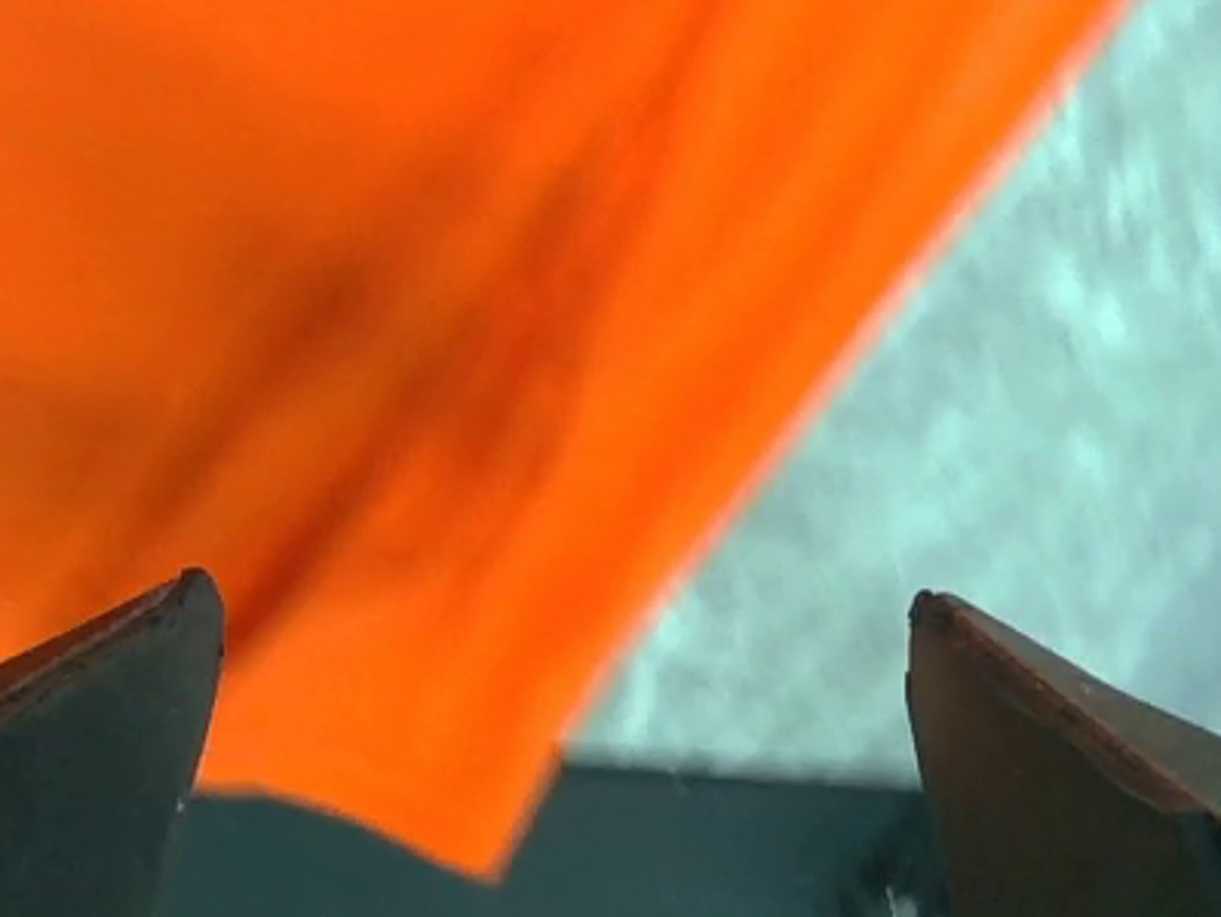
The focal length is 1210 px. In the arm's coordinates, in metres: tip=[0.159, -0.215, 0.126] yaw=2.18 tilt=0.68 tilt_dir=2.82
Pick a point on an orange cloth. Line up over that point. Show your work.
Orange cloth: at (360, 170)
Where the gripper would land: (268, 325)
Offset right in the picture: about 0.021 m
Offset up in the picture: about 0.028 m
Picture right, in the arm's axes = (cos(yaw), sin(yaw)) = (cos(2.18), sin(2.18)) = (-0.572, 0.820)
Picture up, in the arm's axes = (-sin(yaw), cos(yaw)) = (-0.820, -0.572)
Move = offset right * picture right + offset up * picture up = 0.021 * (-0.572, 0.820) + 0.028 * (-0.820, -0.572) = (-0.035, 0.001) m
New position = tip + move = (0.159, -0.215) + (-0.035, 0.001) = (0.124, -0.214) m
Distance to move = sqrt((-0.035)^2 + 0.001^2) = 0.035 m
Already lined up (within 0.02 m)? 0.035 >= 0.02, so no
